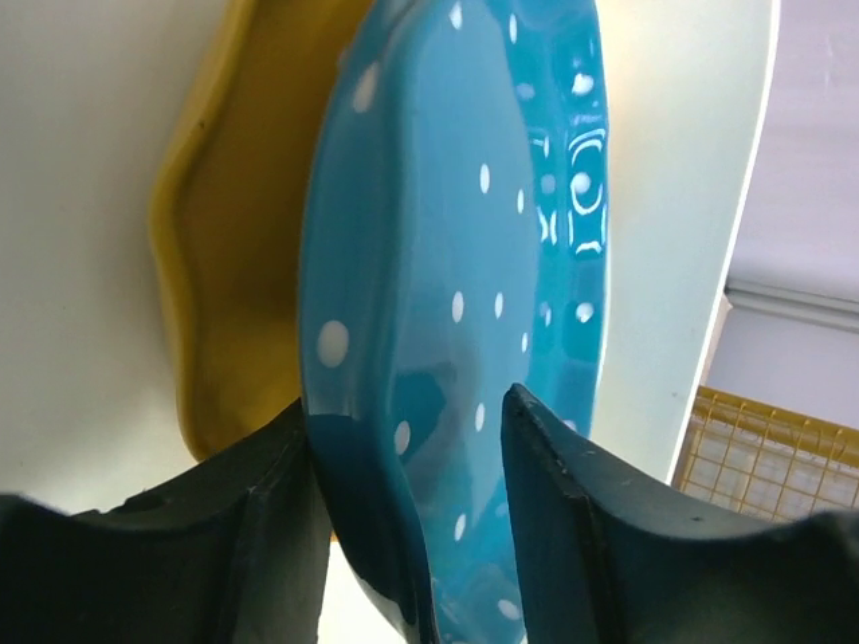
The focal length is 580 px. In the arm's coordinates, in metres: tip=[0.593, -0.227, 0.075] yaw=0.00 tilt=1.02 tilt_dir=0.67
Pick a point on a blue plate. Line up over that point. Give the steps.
Blue plate: pixel (454, 287)
Where the gripper would land: (419, 397)
Offset right in the image ~ 0.000 m
Offset up in the image ~ 0.030 m
Image right, in the arm's axes = (cos(yaw), sin(yaw)) = (cos(0.00), sin(0.00)) = (1.000, 0.000)
Image up, in the arm's axes = (-sin(yaw), cos(yaw)) = (0.000, 1.000)
Move = offset right * image right + offset up * image up = 0.000 * (1.000, 0.000) + 0.030 * (0.000, 1.000) = (0.000, 0.030) m
Goal = tip + move = (0.593, -0.227) + (0.000, 0.030) = (0.593, -0.197) m
Length of the move = sqrt(0.000**2 + 0.030**2) = 0.030 m
Already lined up (within 0.02 m)? 0.030 >= 0.02, so no
